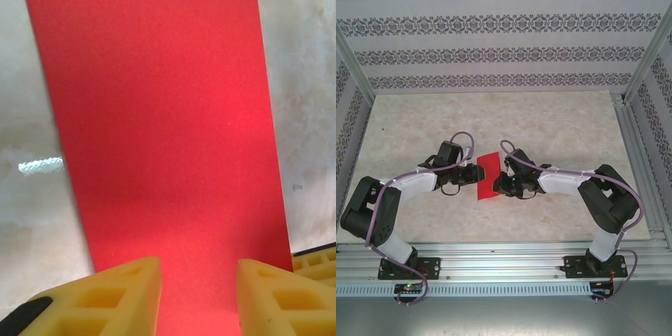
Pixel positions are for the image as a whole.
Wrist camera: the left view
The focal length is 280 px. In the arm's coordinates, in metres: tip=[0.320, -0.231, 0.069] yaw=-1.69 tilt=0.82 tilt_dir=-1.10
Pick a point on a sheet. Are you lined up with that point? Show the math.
Sheet: at (160, 140)
Going straight down, the gripper lands at: (141, 244)
Offset right in the picture ≈ 0.007 m
Offset up in the picture ≈ 0.046 m
Picture right, in the arm's axes = (cos(yaw), sin(yaw)) = (cos(-1.69), sin(-1.69)) = (-0.119, -0.993)
Picture up, in the arm's axes = (-sin(yaw), cos(yaw)) = (0.993, -0.119)
Move = offset right × picture right + offset up × picture up = 0.007 × (-0.119, -0.993) + 0.046 × (0.993, -0.119) = (0.045, -0.012) m
Target = tip + move = (0.320, -0.231) + (0.045, -0.012) = (0.365, -0.243) m
Distance to move = √(0.045² + (-0.012)²) = 0.047 m
Lined up (within 0.02 m)? 0.047 ≥ 0.02, so no
